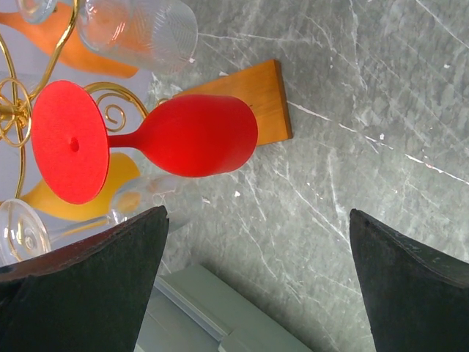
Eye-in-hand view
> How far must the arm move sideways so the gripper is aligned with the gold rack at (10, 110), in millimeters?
The lateral offset of the gold rack at (10, 110) from the gripper fingertips is 208 mm left.
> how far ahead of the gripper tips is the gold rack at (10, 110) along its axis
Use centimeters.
The gripper's remaining advance to be level with the gold rack at (10, 110) is 12.2 cm.
